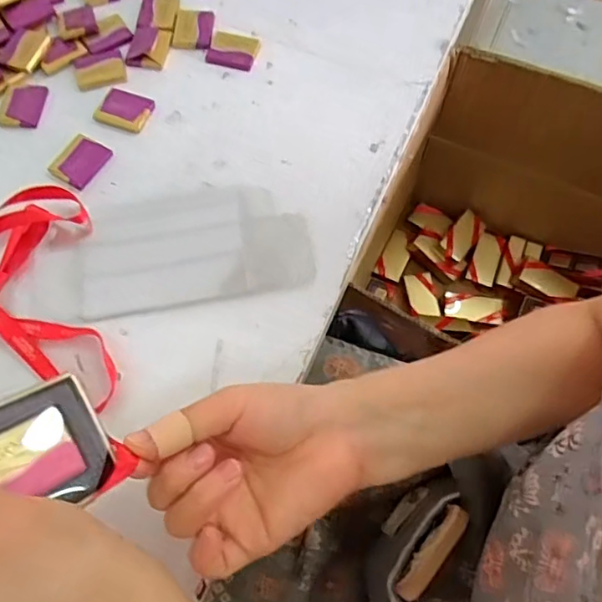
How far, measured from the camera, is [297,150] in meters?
0.435

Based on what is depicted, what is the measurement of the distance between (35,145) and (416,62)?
12.44 inches

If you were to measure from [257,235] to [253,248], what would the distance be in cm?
1.2

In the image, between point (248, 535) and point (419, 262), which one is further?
point (419, 262)

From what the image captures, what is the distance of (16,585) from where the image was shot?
204mm

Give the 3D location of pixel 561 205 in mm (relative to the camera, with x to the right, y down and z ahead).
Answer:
(491, -181, 1063)

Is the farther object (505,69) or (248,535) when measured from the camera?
(505,69)

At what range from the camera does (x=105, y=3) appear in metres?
0.497

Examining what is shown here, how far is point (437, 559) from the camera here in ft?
1.319

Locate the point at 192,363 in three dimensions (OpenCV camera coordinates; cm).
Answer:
(-7.1, 4.1, 37.0)

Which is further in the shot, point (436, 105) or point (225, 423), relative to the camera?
point (436, 105)

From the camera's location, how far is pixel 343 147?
43.7 centimetres

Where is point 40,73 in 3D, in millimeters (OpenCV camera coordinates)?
(-216, -189, 462)

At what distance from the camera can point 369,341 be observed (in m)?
0.679

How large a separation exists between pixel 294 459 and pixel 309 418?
0.022m

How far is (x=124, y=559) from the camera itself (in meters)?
0.230

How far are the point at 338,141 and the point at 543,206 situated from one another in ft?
2.576

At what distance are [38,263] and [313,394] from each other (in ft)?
0.757

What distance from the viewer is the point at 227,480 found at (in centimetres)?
27.6

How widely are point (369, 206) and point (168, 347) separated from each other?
0.175 m

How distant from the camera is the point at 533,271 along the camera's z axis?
111.4 centimetres

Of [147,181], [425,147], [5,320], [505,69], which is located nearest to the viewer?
[5,320]

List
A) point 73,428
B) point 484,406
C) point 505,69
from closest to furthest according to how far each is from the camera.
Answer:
point 73,428 → point 484,406 → point 505,69
